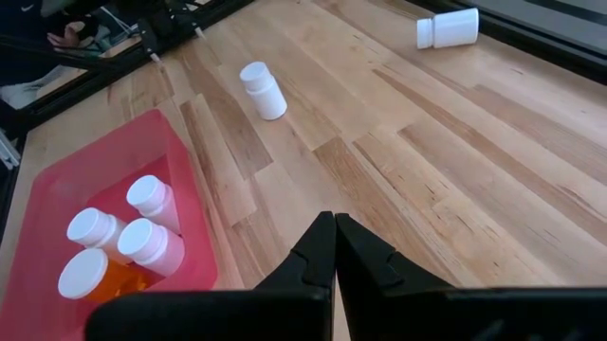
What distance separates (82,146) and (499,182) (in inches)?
25.02

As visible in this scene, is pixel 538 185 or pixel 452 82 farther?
pixel 452 82

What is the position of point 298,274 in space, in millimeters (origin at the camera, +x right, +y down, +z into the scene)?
(-2, 21, 63)

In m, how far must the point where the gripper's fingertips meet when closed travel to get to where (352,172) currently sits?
0.228

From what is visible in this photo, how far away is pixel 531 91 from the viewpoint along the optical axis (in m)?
0.323

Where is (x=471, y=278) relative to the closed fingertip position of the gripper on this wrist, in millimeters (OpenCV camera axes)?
(119, 67, 132)

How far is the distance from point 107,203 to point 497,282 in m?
0.470

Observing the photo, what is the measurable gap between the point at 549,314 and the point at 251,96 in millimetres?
389

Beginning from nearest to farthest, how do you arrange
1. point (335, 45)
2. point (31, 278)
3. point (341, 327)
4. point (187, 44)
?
point (341, 327)
point (31, 278)
point (335, 45)
point (187, 44)

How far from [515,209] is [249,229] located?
25.2cm

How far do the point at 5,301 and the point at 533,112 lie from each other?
0.542m

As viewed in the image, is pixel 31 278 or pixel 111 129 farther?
pixel 111 129

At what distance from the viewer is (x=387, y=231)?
28.4cm

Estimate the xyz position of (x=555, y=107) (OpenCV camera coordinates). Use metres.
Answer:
(0.247, -0.063, 0.304)

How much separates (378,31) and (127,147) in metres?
0.403

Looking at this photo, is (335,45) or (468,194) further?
(335,45)

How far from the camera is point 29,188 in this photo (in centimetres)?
51.2

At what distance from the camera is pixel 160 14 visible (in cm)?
62.1

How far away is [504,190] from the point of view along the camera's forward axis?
27.3 cm

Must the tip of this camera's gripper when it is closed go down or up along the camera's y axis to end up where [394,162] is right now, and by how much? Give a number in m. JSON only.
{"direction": "up", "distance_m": 0.027}

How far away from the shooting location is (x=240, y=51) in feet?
1.846

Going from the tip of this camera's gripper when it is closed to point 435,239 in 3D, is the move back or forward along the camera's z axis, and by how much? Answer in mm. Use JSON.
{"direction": "forward", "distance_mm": 157}

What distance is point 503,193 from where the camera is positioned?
271 millimetres

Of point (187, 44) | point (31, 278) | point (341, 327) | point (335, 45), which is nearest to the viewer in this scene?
point (341, 327)

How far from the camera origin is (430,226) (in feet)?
0.902

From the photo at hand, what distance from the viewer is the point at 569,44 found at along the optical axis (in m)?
0.328

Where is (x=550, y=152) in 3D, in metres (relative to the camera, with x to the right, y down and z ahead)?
(0.222, -0.016, 0.279)
